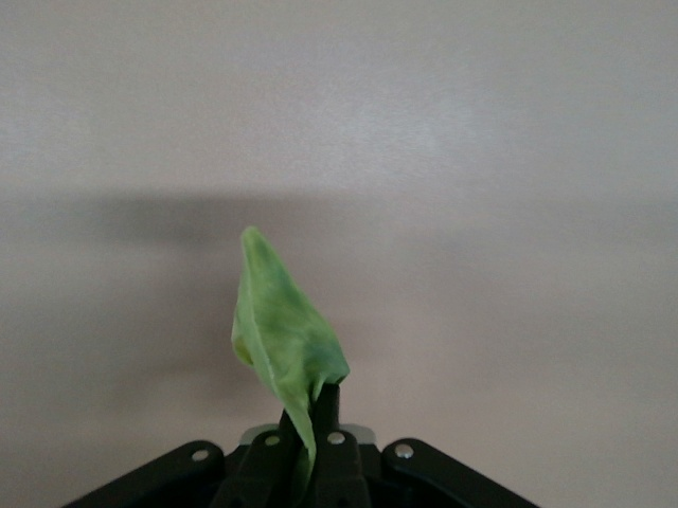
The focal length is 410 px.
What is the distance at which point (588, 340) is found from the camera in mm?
277

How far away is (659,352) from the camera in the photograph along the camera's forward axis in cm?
28.3

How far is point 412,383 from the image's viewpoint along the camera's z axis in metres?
0.28

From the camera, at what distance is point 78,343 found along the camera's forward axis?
0.838ft

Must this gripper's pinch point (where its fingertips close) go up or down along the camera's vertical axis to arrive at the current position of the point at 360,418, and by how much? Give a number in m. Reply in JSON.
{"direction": "down", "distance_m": 0.051}

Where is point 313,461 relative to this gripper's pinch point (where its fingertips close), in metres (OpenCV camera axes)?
(0.003, -0.003, -0.052)

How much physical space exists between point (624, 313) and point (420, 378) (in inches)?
5.74

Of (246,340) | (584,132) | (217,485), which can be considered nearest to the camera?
(217,485)

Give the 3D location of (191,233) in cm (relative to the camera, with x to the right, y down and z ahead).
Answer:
(-9.1, -1.4, 24.7)

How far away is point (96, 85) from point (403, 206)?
0.620 ft

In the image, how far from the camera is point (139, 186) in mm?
240

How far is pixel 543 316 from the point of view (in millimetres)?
272

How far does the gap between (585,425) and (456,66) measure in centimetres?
26.1

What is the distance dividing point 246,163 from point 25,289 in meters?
0.15

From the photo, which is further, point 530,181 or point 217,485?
point 530,181

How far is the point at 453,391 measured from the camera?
0.28 metres

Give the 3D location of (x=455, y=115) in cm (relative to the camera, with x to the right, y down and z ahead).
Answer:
(6.8, -8.4, 24.4)

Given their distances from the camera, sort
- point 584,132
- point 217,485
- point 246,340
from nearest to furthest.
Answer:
point 217,485, point 246,340, point 584,132

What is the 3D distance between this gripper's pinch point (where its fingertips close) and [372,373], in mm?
114

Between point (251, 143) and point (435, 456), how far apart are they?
0.19 metres

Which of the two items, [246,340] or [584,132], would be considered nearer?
[246,340]

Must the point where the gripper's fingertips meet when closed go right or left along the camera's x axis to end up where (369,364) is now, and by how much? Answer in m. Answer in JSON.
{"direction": "right", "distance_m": 0.029}

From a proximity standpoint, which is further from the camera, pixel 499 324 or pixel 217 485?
pixel 499 324

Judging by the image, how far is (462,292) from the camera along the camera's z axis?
0.27 meters

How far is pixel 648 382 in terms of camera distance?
0.29 meters

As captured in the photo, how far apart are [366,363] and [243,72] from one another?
193 mm

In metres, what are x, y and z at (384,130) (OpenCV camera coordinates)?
(0.025, -0.074, 0.243)
